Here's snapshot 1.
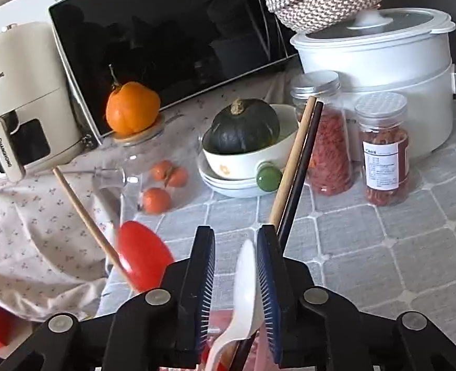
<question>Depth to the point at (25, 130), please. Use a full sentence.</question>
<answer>In camera coordinates, the point at (25, 130) has a depth of 50.1 centimetres.</answer>
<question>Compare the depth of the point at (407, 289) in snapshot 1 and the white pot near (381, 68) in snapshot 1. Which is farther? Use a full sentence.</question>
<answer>Of the point at (407, 289) in snapshot 1 and the white pot near (381, 68) in snapshot 1, the one farther from the camera is the white pot near (381, 68) in snapshot 1.</answer>
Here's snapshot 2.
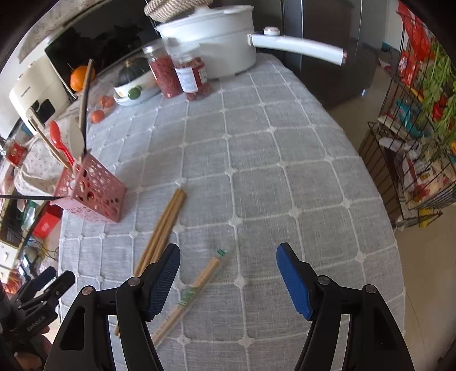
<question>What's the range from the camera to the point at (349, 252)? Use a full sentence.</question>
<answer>The distance from the camera to the point at (349, 252) is 16.1 centimetres.</answer>
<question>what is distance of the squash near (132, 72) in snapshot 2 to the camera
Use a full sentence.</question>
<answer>Seen from the camera, the squash near (132, 72) in snapshot 2 lies at a depth of 29.7 centimetres.</answer>
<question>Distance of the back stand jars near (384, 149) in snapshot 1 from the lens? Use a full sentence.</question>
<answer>Measured from the camera, the back stand jars near (384, 149) in snapshot 1 is 30.1 centimetres away.</answer>
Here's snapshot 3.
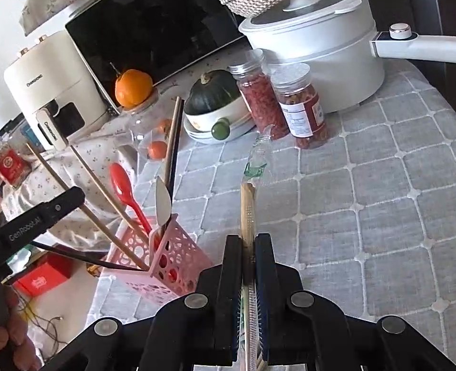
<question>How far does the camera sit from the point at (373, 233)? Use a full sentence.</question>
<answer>The point at (373, 233) has a depth from the camera of 28.6 centimetres.</answer>
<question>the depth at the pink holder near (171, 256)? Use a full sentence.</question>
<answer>The distance from the camera to the pink holder near (171, 256) is 29.2 centimetres.</answer>
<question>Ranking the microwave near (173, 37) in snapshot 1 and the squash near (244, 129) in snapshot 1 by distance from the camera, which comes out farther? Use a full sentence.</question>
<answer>Comparing the squash near (244, 129) in snapshot 1 and the microwave near (173, 37) in snapshot 1, the more distant object is the microwave.</answer>
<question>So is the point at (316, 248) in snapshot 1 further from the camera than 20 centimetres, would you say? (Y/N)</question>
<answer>Y.</answer>
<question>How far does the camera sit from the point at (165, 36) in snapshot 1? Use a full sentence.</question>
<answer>The point at (165, 36) in snapshot 1 is at a depth of 48.2 centimetres.</answer>
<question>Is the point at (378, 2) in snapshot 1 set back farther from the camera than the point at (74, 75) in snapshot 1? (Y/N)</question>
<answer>N.</answer>
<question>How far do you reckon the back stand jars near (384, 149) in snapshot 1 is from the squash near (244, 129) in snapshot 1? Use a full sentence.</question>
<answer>From the back stand jars near (384, 149) in snapshot 1 to the squash near (244, 129) in snapshot 1 it is 18.6 centimetres.</answer>
